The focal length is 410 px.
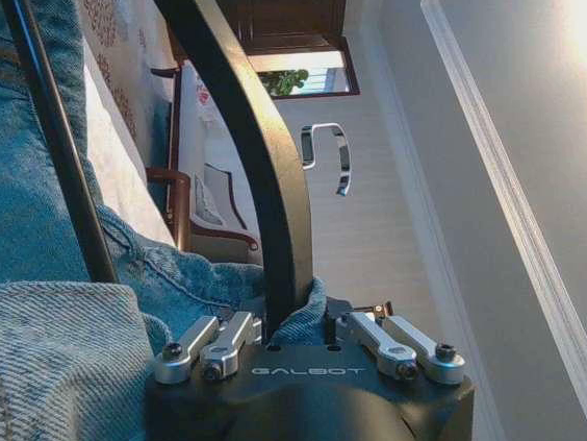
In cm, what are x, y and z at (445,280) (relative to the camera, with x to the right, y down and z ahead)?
(128.9, 51.1, 351.5)

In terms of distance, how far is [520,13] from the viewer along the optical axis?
8.542 feet

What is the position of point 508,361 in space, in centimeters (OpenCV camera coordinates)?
(146.6, 96.0, 284.3)

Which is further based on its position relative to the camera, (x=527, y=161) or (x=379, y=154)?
(x=379, y=154)

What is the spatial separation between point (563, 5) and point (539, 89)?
0.447 m

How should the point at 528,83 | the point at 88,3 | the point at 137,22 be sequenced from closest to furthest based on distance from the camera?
1. the point at 88,3
2. the point at 528,83
3. the point at 137,22

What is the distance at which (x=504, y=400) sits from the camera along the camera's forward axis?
9.588 feet

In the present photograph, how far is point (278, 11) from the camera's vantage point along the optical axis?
440.9 centimetres

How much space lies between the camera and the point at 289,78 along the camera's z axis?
5.108 m

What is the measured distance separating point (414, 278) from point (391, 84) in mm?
2229

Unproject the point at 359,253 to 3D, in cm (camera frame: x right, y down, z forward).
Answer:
(57.3, 28.9, 359.4)

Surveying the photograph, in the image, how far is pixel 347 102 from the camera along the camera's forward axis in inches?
172.70

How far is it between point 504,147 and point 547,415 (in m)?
1.719

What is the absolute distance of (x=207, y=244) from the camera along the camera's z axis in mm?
2886

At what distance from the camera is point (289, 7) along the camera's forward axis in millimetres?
4384

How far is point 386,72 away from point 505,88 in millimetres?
1980

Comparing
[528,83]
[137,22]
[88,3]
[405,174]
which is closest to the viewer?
[88,3]

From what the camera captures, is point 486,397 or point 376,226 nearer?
point 486,397

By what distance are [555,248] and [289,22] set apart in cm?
352.6

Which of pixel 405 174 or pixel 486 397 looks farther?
pixel 405 174

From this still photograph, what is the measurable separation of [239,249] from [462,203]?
5.883 feet

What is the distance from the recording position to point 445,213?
356.7cm

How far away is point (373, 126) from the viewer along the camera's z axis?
4.248m
